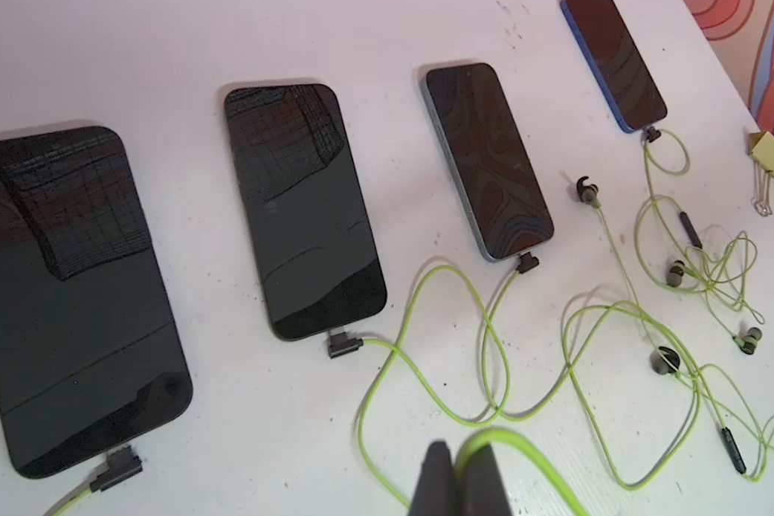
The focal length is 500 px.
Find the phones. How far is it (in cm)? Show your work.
Pixel: (302, 208)
Edge pixels: (275, 85), (333, 329)
Size in pixels = sqrt((333 - 275)^2 + (329 - 85)^2) = 251 px
True size: about 14.8 cm
Distance = focal length * true size / size in pixels = 500 * 14.8 / 251 = 29.5 cm
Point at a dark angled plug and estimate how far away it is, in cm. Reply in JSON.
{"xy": [340, 344], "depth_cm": 29.1}
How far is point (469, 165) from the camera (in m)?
0.38
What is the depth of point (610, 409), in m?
0.37
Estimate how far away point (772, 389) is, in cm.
46.8
